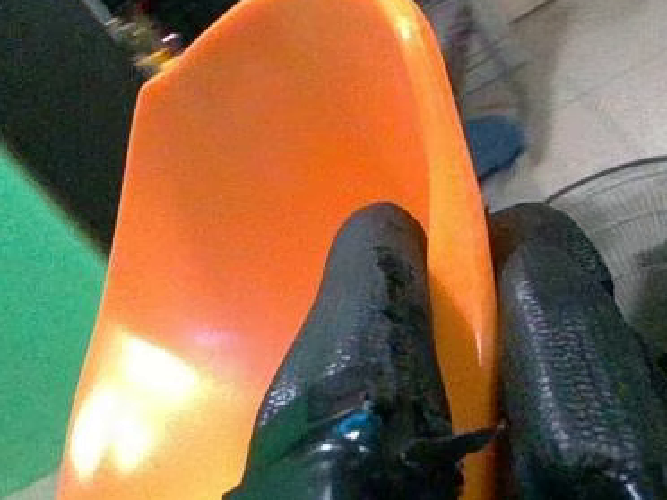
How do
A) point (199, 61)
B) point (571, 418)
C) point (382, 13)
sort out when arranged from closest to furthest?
point (571, 418) < point (382, 13) < point (199, 61)

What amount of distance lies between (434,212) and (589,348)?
0.084ft

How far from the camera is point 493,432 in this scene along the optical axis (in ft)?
0.220

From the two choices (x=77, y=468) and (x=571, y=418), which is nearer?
(x=571, y=418)

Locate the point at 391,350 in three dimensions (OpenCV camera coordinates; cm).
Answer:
(0.5, 0.9, 6.5)

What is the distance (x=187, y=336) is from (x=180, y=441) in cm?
2.8

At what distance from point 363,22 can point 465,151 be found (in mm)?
38

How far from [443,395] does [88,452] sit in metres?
0.169

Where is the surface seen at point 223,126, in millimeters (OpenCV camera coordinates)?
(-26, -30, 177)

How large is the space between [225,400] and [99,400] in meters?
0.039

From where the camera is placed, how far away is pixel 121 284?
0.705ft

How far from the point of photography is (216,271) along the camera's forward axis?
20.2cm

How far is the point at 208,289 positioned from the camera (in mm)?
205

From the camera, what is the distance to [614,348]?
0.207 ft

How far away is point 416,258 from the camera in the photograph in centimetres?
8.0

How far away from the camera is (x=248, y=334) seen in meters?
0.200

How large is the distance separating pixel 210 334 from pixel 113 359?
3.1cm

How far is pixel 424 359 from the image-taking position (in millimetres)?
66

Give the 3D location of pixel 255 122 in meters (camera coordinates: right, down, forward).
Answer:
(-0.017, -0.029, 0.166)

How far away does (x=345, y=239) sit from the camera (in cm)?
8.6

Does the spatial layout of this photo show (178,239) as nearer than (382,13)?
No

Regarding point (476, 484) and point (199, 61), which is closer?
point (476, 484)

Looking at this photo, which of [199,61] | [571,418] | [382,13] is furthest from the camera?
[199,61]
